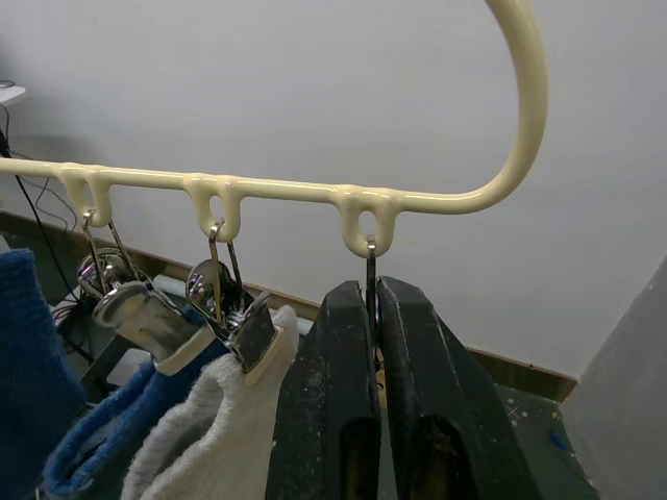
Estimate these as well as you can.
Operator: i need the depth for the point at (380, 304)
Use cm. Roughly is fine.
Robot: 9
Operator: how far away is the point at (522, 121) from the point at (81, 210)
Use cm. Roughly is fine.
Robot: 15
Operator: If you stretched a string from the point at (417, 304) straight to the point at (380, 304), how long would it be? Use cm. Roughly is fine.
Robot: 1
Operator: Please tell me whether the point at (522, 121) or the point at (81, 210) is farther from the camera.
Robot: point at (81, 210)
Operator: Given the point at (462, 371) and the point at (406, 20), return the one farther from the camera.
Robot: point at (406, 20)
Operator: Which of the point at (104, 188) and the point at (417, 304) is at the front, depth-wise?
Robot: point at (417, 304)
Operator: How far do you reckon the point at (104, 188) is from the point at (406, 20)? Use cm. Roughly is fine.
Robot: 69
